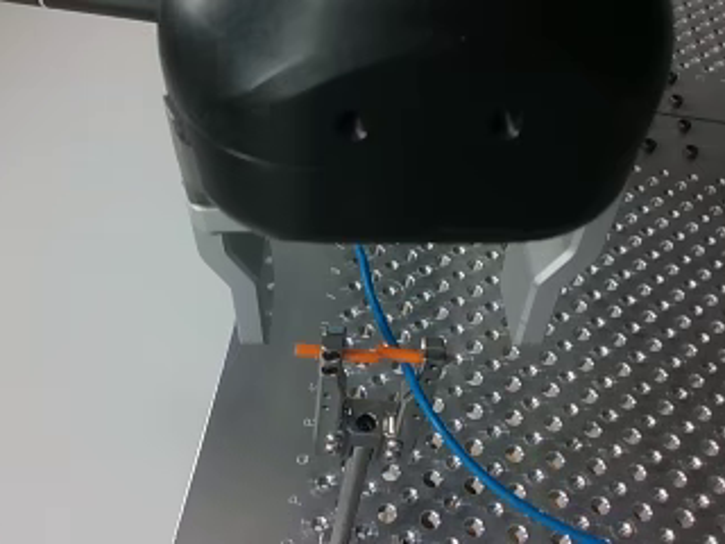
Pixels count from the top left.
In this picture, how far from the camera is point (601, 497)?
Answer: 33.2 cm.
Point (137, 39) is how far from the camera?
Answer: 59.9 cm.
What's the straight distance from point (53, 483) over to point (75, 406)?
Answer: 4.3 cm.
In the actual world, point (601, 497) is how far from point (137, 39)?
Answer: 51.3 cm.
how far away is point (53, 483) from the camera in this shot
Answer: 32.7 cm.
